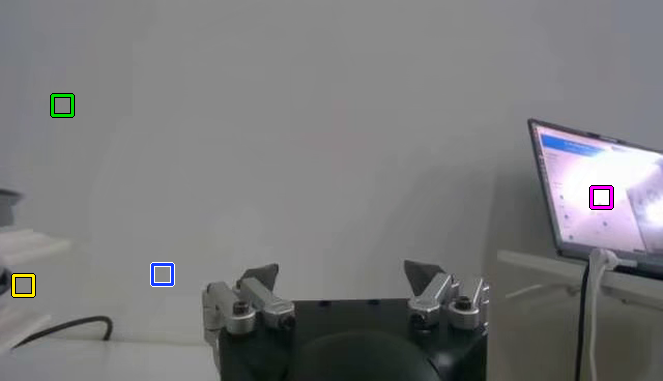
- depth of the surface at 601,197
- It's roughly 606 mm from the lens.
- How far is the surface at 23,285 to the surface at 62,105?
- About 271 mm, straight-line.
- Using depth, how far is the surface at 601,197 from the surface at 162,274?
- ~765 mm
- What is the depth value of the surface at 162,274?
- 539 mm.
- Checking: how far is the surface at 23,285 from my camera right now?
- The surface at 23,285 sits about 495 mm away.
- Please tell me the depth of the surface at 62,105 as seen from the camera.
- That's 498 mm.
